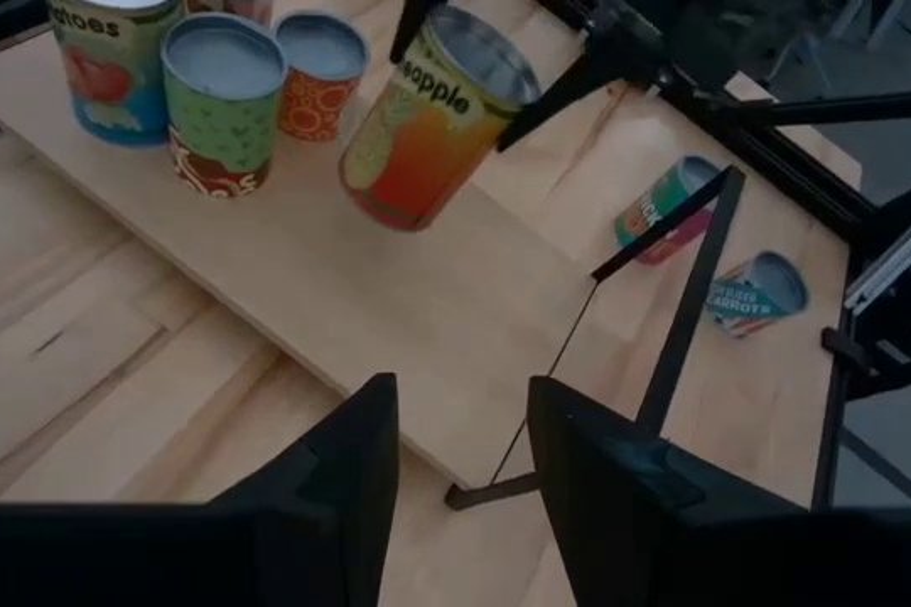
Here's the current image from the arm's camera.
How far back from the lens is the can at (459, 90)?
a: 24.5 cm
b: 17.2 cm
a
aim check on the can at (459, 90), tolerance 3 cm
a: No
b: Yes
a
